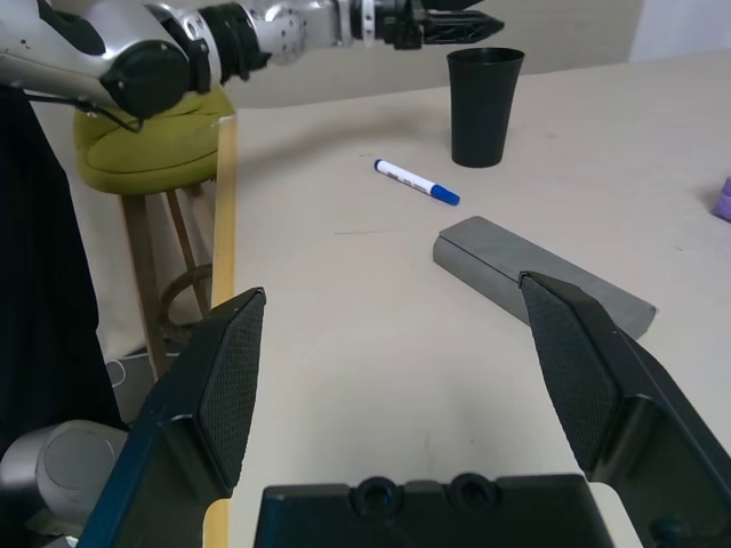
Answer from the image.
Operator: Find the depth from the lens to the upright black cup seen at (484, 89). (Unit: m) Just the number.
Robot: 0.483
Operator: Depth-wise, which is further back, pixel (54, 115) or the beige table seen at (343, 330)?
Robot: pixel (54, 115)
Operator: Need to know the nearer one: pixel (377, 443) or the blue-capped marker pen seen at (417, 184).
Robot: pixel (377, 443)
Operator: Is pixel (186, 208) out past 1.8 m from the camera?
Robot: No
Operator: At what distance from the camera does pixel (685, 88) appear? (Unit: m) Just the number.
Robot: 0.730
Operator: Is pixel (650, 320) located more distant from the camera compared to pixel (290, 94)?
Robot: No
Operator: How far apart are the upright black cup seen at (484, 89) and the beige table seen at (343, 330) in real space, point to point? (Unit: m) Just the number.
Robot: 0.320
